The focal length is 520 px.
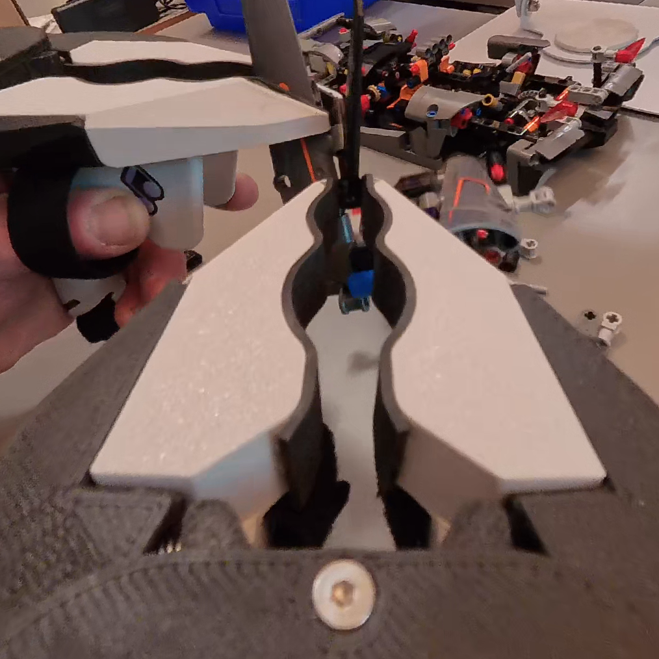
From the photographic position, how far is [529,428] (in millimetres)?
72

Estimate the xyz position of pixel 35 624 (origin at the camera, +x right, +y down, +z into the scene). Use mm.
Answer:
(-26, 25, 54)

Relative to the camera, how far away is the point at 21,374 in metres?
0.300

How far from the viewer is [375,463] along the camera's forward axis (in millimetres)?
219

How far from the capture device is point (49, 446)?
7.2cm

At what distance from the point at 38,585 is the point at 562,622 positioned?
0.168 feet

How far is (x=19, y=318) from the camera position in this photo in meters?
0.217

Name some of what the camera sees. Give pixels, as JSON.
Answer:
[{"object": "small blue connector", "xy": [361, 281]}]

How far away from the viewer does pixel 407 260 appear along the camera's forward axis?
9.9cm

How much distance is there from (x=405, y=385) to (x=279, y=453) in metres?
0.020

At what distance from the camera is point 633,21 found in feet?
1.289

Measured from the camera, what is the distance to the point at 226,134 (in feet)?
0.452

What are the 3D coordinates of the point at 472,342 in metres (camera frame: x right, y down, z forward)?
(0.023, 0.001, 0.083)

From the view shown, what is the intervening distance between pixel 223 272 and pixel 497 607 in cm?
6.7
